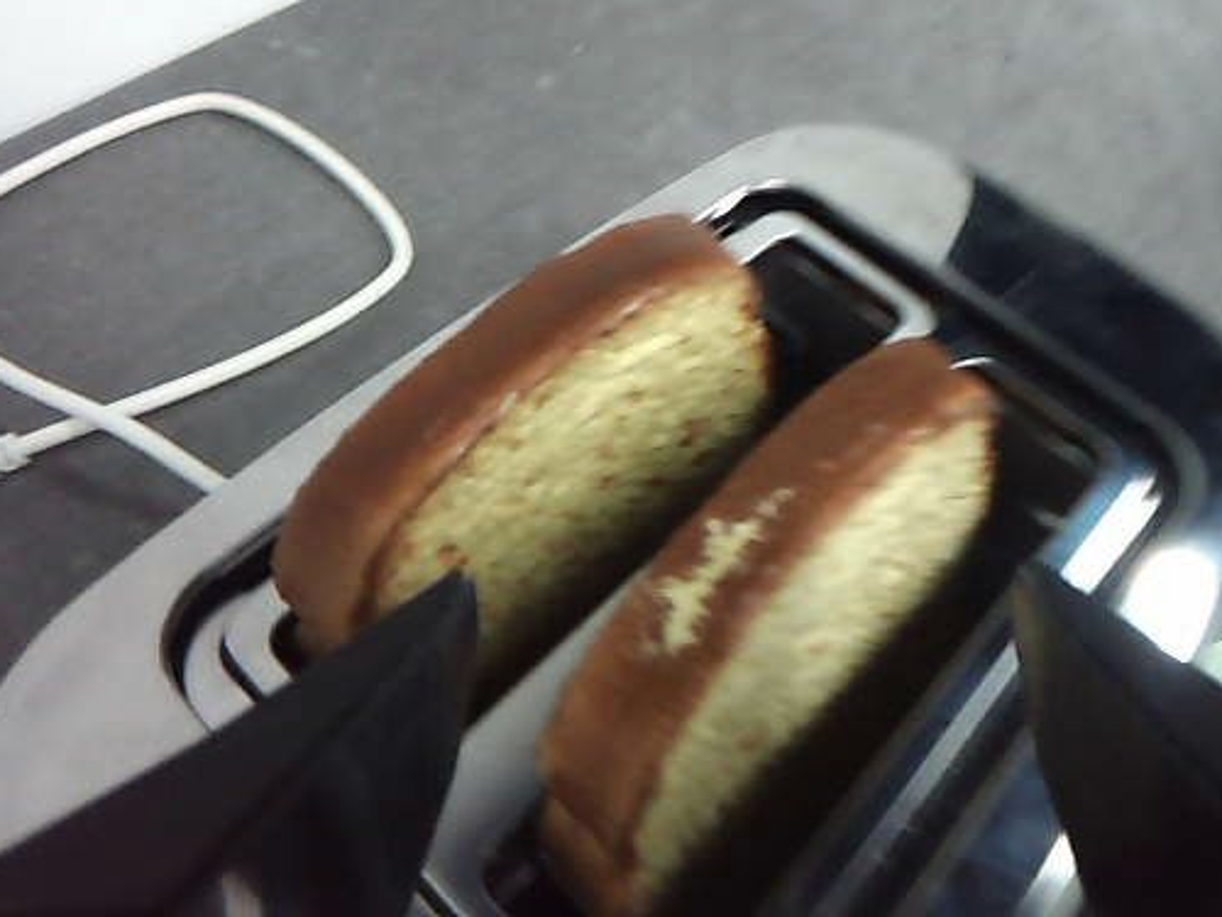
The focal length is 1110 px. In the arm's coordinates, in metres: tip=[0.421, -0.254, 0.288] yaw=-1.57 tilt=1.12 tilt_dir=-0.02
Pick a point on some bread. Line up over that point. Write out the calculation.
Bread: at (841, 519)
Spot straight below the gripper: (740, 826)
Error right in the image ≈ 0.015 m
Error up in the image ≈ 0.034 m
Image right, in the arm's axes = (cos(yaw), sin(yaw)) = (cos(-1.57), sin(-1.57)) = (0.001, -1.000)
Image up, in the arm's axes = (-sin(yaw), cos(yaw)) = (1.000, 0.001)
Move = error right × image right + error up × image up = 0.015 × (0.001, -1.000) + 0.034 × (1.000, 0.001) = (0.034, -0.015) m
Goal = tip + move = (0.421, -0.254) + (0.034, -0.015) = (0.455, -0.269) m
Length of the move = √(0.034² + (-0.015)²) = 0.037 m
Lined up already (within 0.02 m)? 0.037 ≥ 0.02, so no
